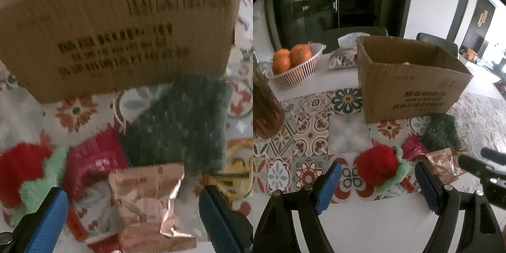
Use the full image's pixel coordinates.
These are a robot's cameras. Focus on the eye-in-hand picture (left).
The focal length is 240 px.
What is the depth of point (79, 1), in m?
0.16
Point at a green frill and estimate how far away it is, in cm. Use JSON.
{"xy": [39, 189], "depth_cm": 18.7}
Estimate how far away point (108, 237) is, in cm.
20.8
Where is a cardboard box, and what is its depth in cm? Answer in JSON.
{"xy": [117, 23], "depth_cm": 18.3}
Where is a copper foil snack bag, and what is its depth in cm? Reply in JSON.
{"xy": [148, 205], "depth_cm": 18.5}
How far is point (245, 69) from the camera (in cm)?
26.5
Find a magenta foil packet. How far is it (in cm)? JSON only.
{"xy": [91, 165], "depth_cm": 22.0}
